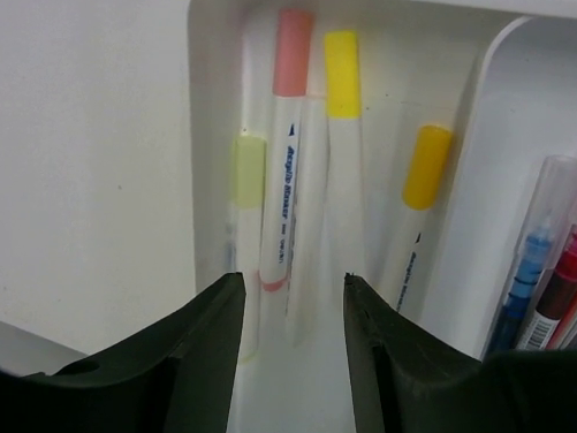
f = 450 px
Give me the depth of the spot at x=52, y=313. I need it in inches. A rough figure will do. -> Around 12 in.
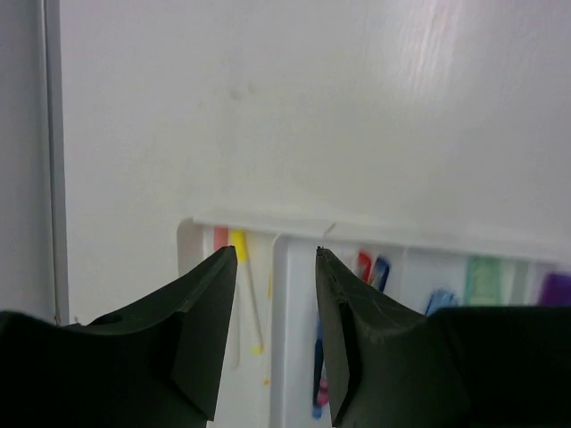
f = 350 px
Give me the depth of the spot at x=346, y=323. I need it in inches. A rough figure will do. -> Around 3 in.
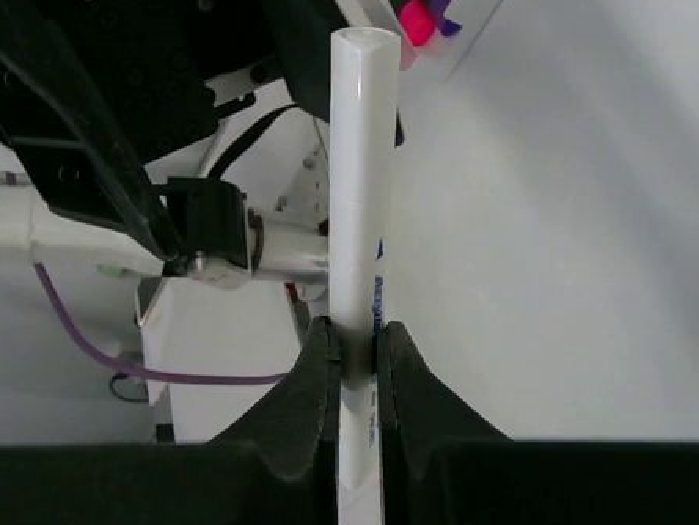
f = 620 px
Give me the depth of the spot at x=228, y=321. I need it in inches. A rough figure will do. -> Around 31 in.
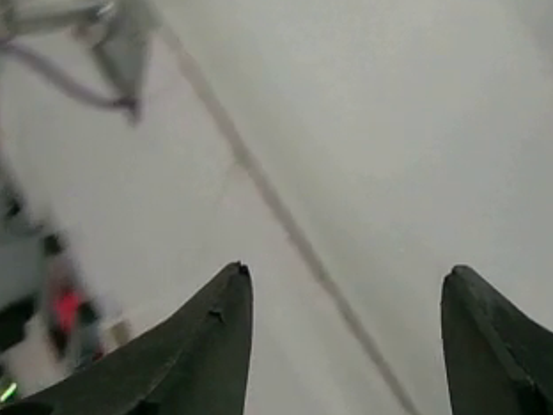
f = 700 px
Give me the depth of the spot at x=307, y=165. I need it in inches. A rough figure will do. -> Around 17 in.
